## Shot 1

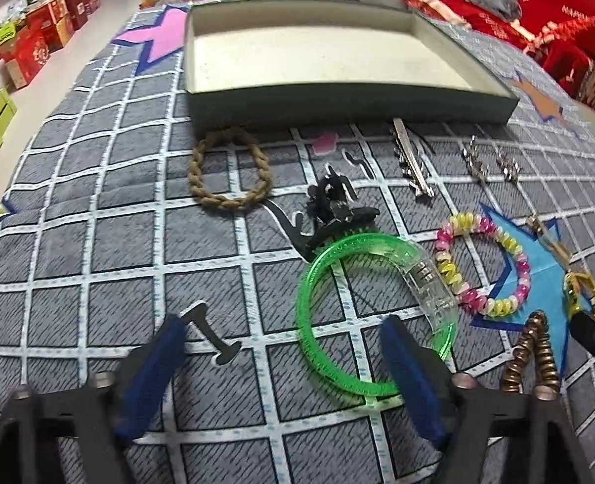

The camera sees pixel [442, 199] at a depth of 17.6 cm.
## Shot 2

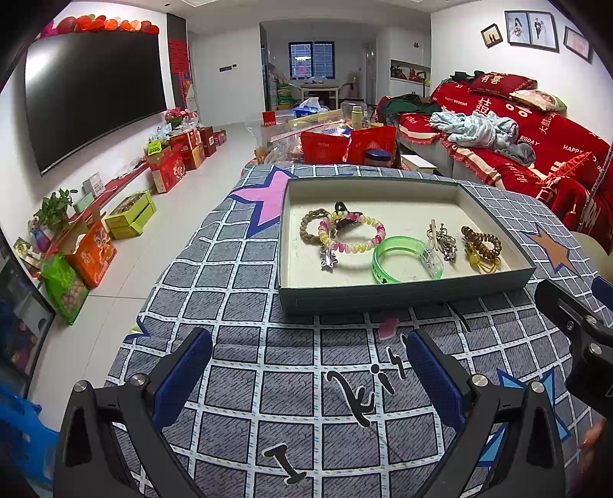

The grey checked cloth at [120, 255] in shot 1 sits 13.8 cm from the camera.
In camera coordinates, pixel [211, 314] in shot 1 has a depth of 12.9 cm.
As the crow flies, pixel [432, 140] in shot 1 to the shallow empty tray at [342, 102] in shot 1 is 7.7 cm.
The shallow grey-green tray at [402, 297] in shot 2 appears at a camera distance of 18.6 cm.
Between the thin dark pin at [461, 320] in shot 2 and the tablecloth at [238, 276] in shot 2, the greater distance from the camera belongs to the tablecloth.
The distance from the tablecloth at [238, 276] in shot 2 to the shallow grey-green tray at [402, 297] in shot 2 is 16.1 cm.
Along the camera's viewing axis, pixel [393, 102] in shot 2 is 215.1 cm out.
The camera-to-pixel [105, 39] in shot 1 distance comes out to 145.0 cm.
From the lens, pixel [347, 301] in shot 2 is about 18.5 cm away.
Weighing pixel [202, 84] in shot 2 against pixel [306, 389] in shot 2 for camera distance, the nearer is pixel [306, 389] in shot 2.
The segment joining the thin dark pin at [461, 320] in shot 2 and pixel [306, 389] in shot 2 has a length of 15.1 cm.
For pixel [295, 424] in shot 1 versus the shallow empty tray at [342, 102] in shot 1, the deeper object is the shallow empty tray at [342, 102] in shot 1.
